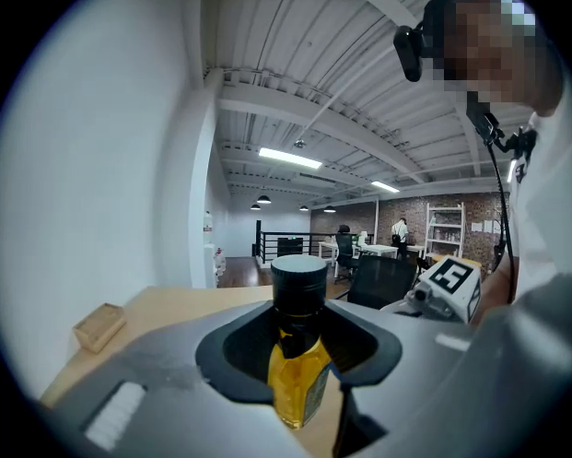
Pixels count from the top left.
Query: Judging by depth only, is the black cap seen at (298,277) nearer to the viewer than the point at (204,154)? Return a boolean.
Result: true
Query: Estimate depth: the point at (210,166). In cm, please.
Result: roughly 261.1 cm
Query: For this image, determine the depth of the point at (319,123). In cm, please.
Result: roughly 157.7 cm
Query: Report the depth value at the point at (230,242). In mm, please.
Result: roughly 5031 mm
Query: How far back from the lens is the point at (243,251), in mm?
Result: roughly 5052 mm
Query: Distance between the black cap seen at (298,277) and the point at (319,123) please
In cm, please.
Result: roughly 213.8 cm
